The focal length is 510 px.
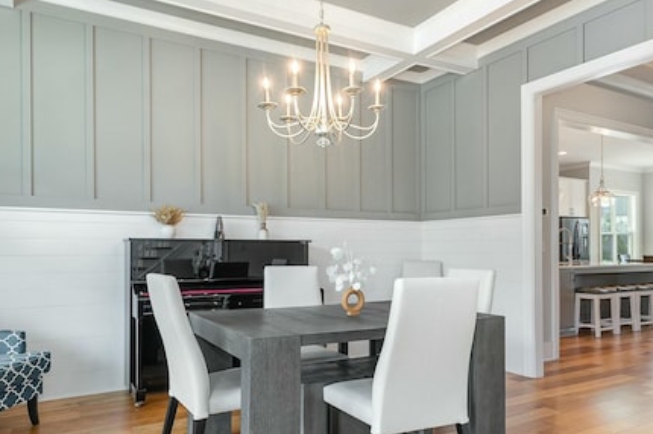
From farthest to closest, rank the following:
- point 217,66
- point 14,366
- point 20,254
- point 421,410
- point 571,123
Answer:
point 571,123 > point 217,66 > point 20,254 > point 14,366 > point 421,410

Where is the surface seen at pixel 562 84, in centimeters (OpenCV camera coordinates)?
(188, -105, 421)

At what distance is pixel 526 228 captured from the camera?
4.38 meters

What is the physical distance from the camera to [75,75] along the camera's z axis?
3.84 metres

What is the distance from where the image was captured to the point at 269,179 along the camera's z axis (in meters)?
4.65

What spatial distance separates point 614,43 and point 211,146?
317 cm

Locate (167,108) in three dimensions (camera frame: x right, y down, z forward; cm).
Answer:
(-130, -88, 419)

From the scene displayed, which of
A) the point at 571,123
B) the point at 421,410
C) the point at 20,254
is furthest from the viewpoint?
the point at 571,123

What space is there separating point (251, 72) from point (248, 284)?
1.92m

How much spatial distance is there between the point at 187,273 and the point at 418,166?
9.42ft

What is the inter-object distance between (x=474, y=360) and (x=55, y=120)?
3.31 meters

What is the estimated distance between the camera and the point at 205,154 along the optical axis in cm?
433

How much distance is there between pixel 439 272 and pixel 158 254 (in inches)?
81.9

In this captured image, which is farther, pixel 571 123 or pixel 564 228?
pixel 564 228

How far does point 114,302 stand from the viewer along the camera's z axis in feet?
12.7

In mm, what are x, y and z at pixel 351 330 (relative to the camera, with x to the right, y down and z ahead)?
(107, 490, 2171)

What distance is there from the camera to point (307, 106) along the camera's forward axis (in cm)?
493

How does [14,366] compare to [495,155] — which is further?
[495,155]

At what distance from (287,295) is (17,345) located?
1723 millimetres

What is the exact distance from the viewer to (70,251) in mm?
3726

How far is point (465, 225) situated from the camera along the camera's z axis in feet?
16.6

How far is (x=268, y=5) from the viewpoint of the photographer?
381cm

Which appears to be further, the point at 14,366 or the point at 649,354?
the point at 649,354
